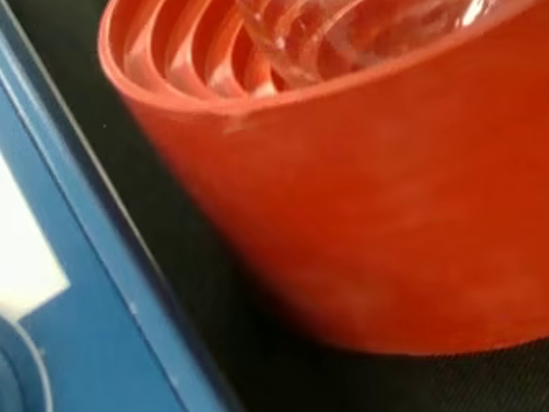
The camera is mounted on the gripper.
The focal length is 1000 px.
In this image, the depth of the spot at pixel [456, 365] is roughly 142mm.
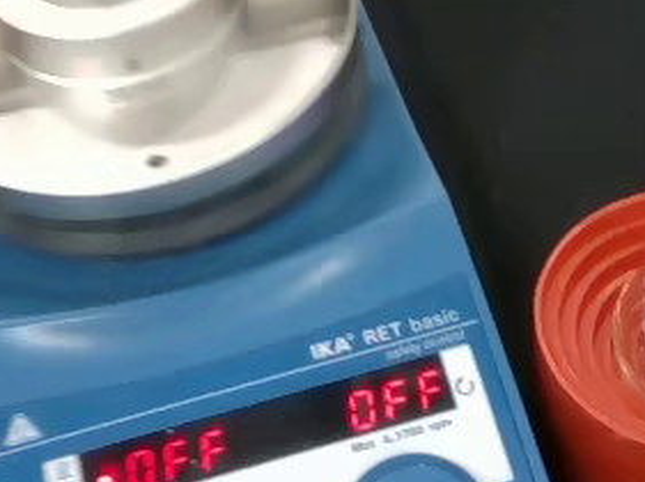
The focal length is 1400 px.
In this image, the depth of the spot at pixel [258, 88] is roughly 405mm.
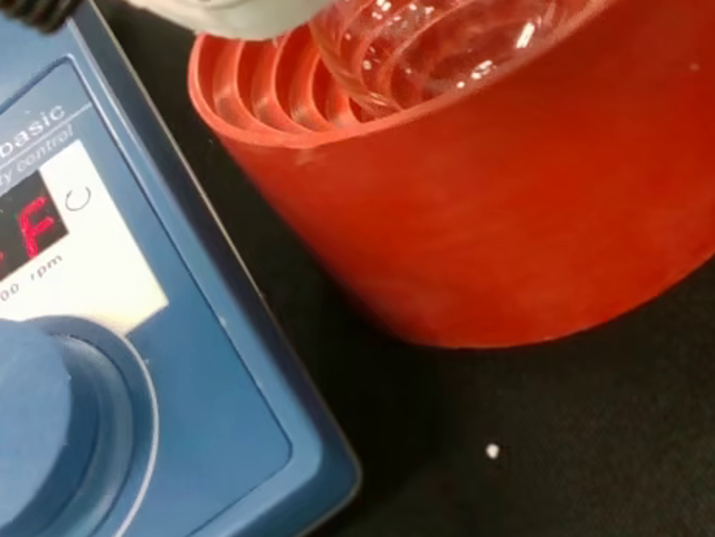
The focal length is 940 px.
In this image, the depth of the spot at pixel [466, 520] is roughly 136mm.
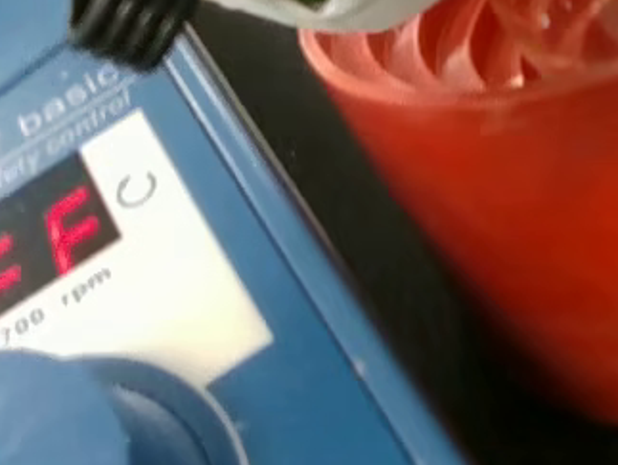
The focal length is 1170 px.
In this image, the depth of the spot at pixel [402, 360] is roughly 106mm.
